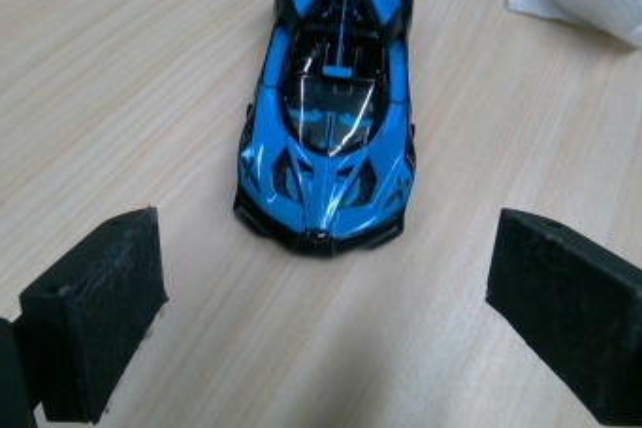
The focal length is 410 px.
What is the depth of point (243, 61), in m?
0.210
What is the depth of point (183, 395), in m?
0.135
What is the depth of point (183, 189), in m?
0.172
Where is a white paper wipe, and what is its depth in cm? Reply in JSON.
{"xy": [635, 6], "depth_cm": 20.3}
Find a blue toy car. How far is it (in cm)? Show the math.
Location: (326, 146)
Endpoints: (251, 104), (408, 119)
Size in pixels = sqrt((408 - 251)^2 + (119 - 104)^2) = 158 px
Real size: about 6.4 cm
Depth = focal length * real size / size in pixels = 410 * 6.4 / 158 = 16.6 cm
